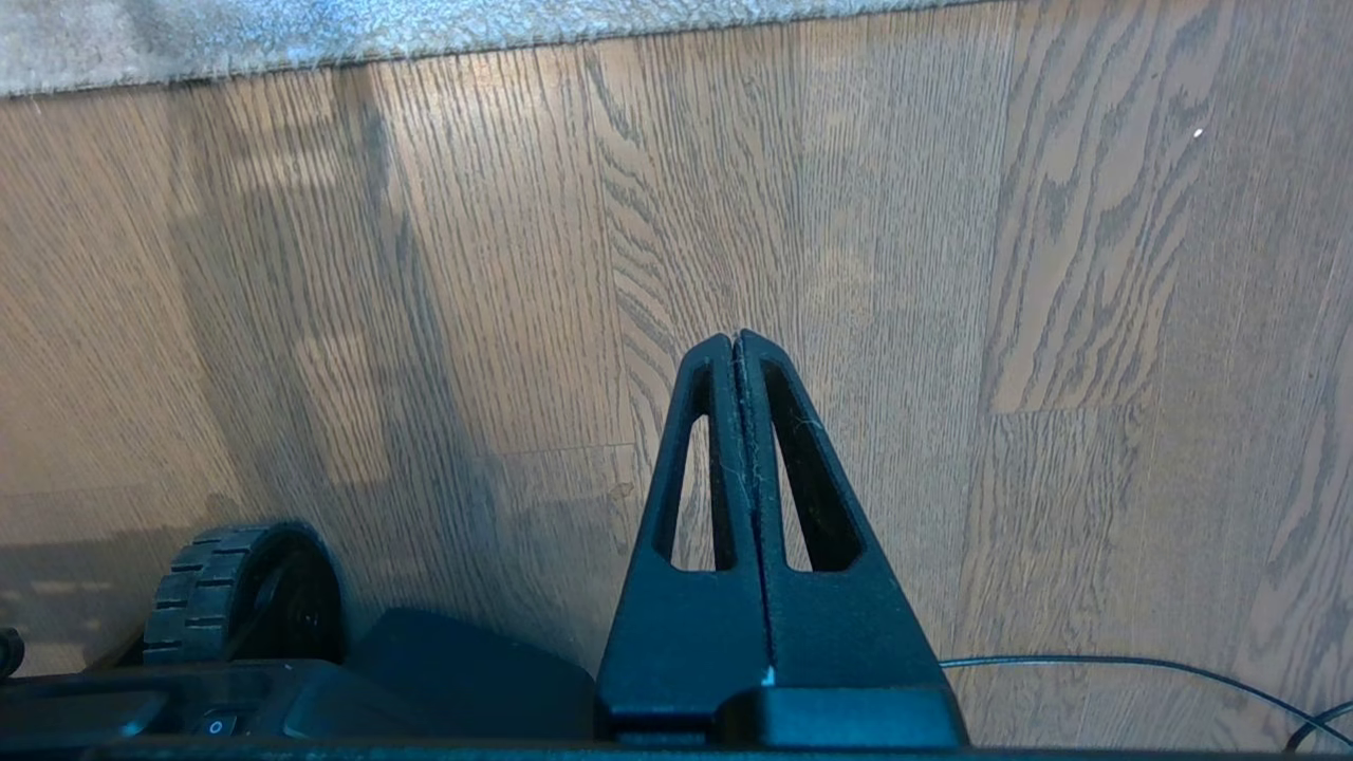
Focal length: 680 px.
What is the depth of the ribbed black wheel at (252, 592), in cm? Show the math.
Actual size ≈ 12.4 cm
Opposite edges: (155, 595), (338, 591)
Apparent size = sqrt((338 - 155)^2 + (595 - 591)^2) = 183 px
Depth = focal length * actual size / apparent size = 680 * 12.4 / 183 = 46.1 cm
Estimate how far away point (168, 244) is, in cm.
44.3
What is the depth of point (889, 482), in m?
0.507
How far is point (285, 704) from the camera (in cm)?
34.2
